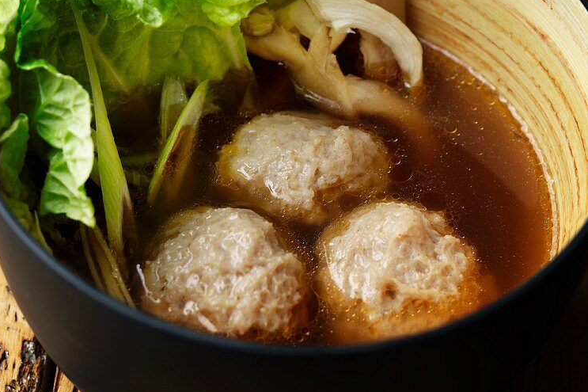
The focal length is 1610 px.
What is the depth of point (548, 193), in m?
0.37
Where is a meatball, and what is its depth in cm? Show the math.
Position in the image: (301, 166)
Edge pixels: (217, 166), (386, 165)
Size in the image = √((386 − 217)² + (166 − 165)²) = 169 px
True size ≈ 3.8 cm
Distance = focal length × true size ÷ size in the image = 1610 × 3.8 ÷ 169 = 36.2 cm
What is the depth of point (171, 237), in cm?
35.2
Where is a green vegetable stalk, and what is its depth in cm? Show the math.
Position in the image: (107, 155)
Edge pixels: (75, 5), (120, 263)
Size in the image = √((120 − 75)² + (263 − 5)²) = 262 px
True size ≈ 5.7 cm
Distance = focal length × true size ÷ size in the image = 1610 × 5.7 ÷ 262 = 35.0 cm
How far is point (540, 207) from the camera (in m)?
0.37
